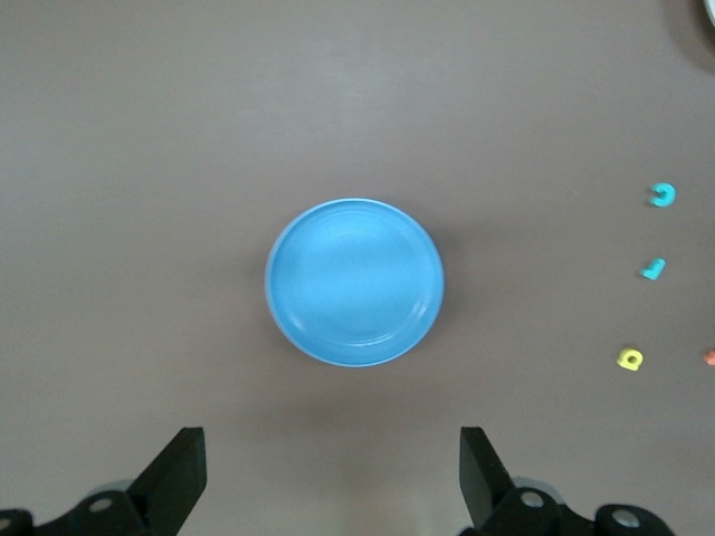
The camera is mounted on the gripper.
Question: How much does the wrist need to advance for the fingertips to be even with the blue plate at [355, 276]? Reply in plain English.
Answer: The gripper's remaining advance to be level with the blue plate at [355, 276] is 34.0 centimeters.

Question: To aim the TCP right at the blue plate at [355, 276], is that up or down in the image? Reply in plain English.
Answer: From the wrist cam's viewpoint, getting the tool on the blue plate at [355, 276] means going up.

Question: State the lateral offset of the blue plate at [355, 276] with respect to the gripper tips. Reply in plain English.
Answer: Compared with the fingertips, the blue plate at [355, 276] sits off to the side by 0.4 centimeters right.

